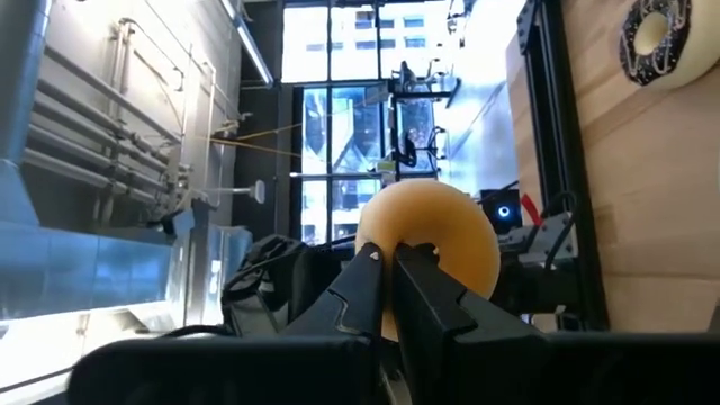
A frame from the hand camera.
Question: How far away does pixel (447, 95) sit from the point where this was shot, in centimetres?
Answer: approx. 412.2 centimetres

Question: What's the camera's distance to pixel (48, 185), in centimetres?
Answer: approx. 215.9 centimetres

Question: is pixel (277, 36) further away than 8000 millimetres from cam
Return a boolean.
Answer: false

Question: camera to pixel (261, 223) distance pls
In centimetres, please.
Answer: approx. 437.2 centimetres

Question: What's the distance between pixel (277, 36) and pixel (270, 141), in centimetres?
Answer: approx. 141.7 centimetres

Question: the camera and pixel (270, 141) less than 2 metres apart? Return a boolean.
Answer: false

